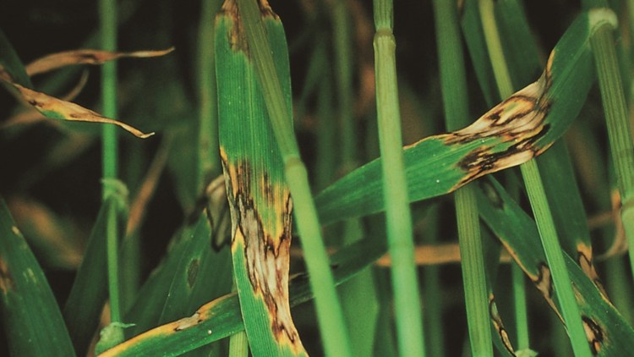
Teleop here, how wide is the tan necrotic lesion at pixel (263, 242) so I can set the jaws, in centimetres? roughly 1.1 centimetres
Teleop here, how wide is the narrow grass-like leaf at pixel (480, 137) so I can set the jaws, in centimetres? roughly 1.0 centimetres
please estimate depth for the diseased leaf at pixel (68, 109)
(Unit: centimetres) roughly 20.6 centimetres
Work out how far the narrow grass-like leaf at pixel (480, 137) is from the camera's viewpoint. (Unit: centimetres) roughly 19.5 centimetres
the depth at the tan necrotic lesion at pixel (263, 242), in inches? roughly 7.6 inches
